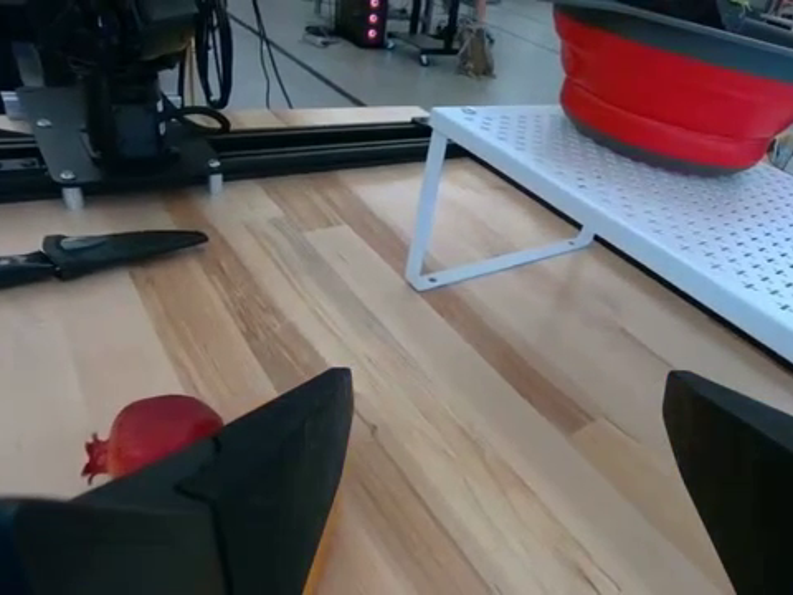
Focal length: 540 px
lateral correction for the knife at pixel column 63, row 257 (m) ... 0.264 to the left
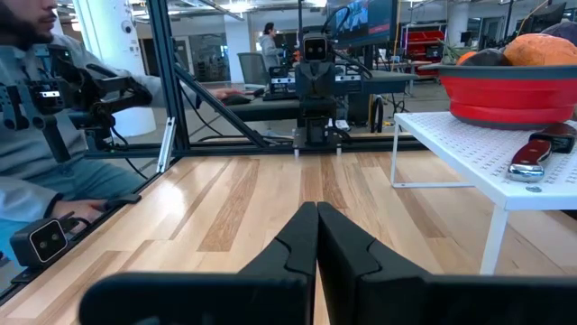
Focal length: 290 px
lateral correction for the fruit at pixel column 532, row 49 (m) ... 0.280 to the right
